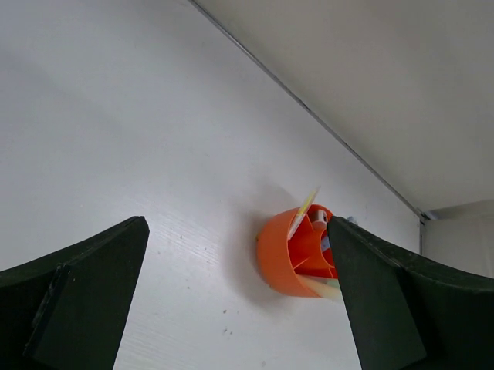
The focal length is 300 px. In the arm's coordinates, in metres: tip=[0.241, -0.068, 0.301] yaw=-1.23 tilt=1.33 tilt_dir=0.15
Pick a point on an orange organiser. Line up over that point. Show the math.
Orange organiser: at (283, 258)
Where the gripper would land: (100, 272)
Gap right in the image ≈ 0.228 m
Gap up in the image ≈ 0.027 m
Image right, in the arm's axes = (cos(yaw), sin(yaw)) = (cos(-1.23), sin(-1.23)) = (0.334, -0.942)
Image up, in the arm's axes = (-sin(yaw), cos(yaw)) = (0.942, 0.334)
Move = gap right * image right + gap up * image up = 0.228 * (0.334, -0.942) + 0.027 * (0.942, 0.334) = (0.102, -0.206) m
Goal = tip + move = (0.241, -0.068) + (0.102, -0.206) = (0.343, -0.274) m
Distance to move = sqrt(0.102^2 + (-0.206)^2) = 0.230 m
Lined up before the move (within 0.02 m)? 0.230 >= 0.02, so no
